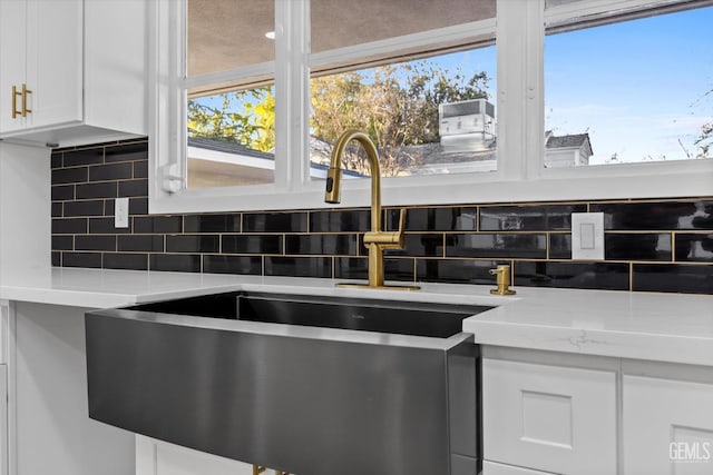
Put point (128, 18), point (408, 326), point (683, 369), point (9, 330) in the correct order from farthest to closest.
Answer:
point (128, 18)
point (9, 330)
point (408, 326)
point (683, 369)

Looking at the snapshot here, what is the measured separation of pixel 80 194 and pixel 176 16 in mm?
890

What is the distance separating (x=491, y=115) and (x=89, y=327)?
120 centimetres

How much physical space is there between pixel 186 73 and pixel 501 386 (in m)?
1.89

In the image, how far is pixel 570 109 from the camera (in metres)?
1.49

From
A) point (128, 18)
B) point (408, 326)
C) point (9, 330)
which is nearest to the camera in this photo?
point (408, 326)

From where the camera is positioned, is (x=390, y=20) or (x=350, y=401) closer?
(x=350, y=401)

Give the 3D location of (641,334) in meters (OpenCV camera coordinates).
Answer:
(0.39, 0.13, 0.74)

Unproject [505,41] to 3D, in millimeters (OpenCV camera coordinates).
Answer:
(429, -565, 1557)

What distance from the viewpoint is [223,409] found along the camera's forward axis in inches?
35.0

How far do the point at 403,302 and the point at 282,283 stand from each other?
0.46m

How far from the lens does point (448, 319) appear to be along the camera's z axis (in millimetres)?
1256

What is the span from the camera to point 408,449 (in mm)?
734

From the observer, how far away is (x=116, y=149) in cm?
228

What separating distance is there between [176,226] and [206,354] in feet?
4.28

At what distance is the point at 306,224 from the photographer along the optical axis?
72.2 inches

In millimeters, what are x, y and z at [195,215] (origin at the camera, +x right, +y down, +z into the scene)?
(-615, -85, 2064)

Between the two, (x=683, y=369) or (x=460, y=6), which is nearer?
(x=683, y=369)

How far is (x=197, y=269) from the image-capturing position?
207 centimetres

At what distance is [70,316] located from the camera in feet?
5.62

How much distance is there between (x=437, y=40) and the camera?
169 centimetres

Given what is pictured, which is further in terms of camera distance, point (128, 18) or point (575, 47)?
point (128, 18)

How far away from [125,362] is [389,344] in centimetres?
54
